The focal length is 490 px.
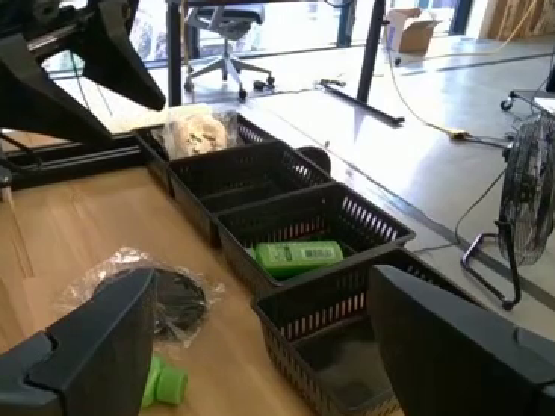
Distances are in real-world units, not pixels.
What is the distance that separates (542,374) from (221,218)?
40.4cm

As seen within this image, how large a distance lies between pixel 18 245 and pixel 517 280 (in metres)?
1.662

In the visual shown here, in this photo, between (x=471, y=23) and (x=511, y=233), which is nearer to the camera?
(x=511, y=233)

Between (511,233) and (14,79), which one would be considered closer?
(14,79)

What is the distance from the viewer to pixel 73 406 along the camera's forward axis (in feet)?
0.194

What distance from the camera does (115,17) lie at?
1.013 feet

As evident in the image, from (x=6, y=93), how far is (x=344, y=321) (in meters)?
0.310

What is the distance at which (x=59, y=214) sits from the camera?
1.706ft

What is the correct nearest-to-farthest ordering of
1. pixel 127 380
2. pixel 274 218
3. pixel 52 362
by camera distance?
pixel 52 362 < pixel 127 380 < pixel 274 218

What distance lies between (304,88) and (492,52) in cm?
239.4

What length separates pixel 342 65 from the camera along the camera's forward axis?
4062 millimetres

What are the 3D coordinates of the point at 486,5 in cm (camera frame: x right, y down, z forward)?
(206.9, -203.4, 512.0)

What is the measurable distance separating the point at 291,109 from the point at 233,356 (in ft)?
9.767

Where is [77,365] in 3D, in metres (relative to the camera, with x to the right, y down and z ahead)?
(-0.026, 0.020, 0.062)

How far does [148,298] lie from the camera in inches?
3.70

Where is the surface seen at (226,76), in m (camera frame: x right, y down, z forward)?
(-0.387, -0.970, 3.591)

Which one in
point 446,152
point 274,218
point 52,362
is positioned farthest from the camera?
point 446,152

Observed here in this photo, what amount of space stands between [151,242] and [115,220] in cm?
6.0

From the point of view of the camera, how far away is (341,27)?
425.7cm

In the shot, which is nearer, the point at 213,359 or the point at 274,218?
the point at 213,359

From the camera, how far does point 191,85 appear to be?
3.498m

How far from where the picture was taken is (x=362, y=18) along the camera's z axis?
14.099 feet

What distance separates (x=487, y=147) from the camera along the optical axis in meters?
2.950
